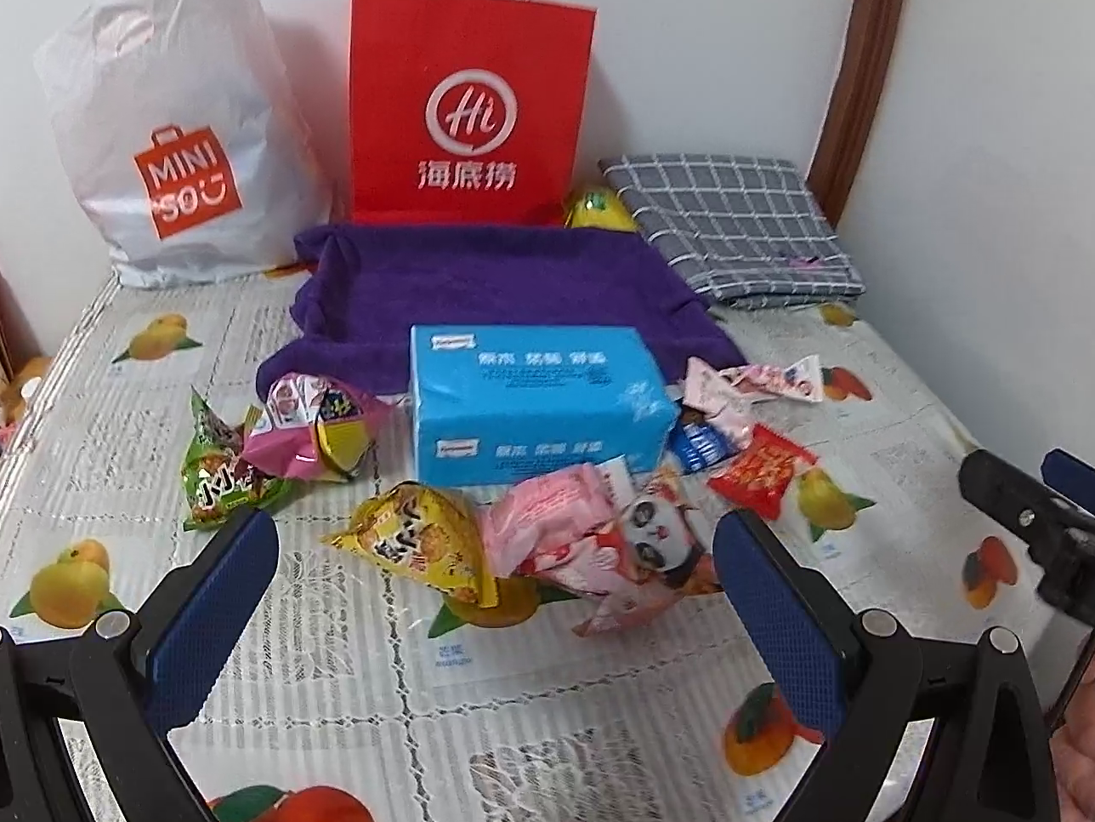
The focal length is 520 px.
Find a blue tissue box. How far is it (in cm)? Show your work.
Pixel: (507, 402)
Endpoints: (413, 405), (676, 405)
Apparent size = 676 - 413 = 263 px
Physical size ~ 15.4 cm
Distance from the camera = focal length * physical size / apparent size = 520 * 15.4 / 263 = 30.4 cm
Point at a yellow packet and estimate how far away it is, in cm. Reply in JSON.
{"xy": [418, 533], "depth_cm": 22.8}
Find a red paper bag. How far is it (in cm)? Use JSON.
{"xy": [465, 88], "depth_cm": 43.4}
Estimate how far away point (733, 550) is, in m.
0.097
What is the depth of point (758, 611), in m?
0.083
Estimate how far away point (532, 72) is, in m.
0.435
